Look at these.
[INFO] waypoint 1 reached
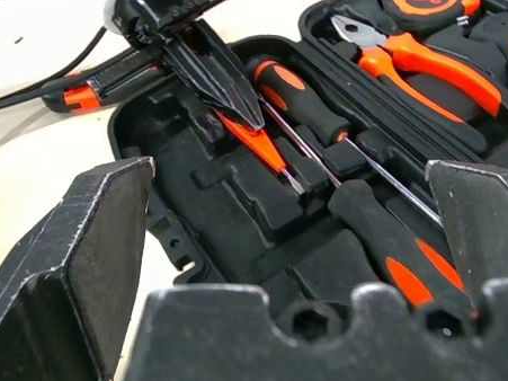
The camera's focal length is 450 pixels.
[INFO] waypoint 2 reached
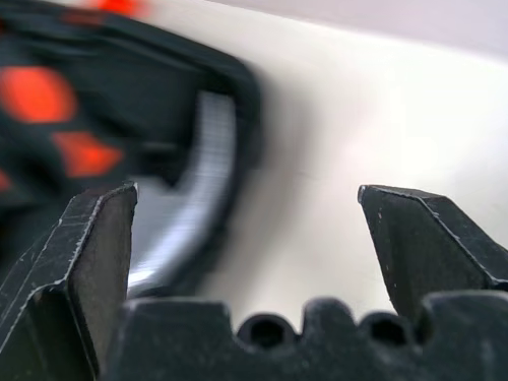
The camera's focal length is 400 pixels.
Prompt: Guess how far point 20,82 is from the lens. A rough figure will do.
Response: 184 millimetres

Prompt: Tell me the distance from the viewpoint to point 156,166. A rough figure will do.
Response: 162 millimetres

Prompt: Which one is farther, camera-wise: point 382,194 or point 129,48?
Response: point 129,48

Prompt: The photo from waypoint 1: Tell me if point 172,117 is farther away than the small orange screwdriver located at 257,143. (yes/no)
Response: yes

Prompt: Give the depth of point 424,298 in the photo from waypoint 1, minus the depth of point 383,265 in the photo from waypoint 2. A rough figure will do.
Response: 93 millimetres

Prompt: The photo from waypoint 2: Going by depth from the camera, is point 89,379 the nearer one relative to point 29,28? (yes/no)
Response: yes

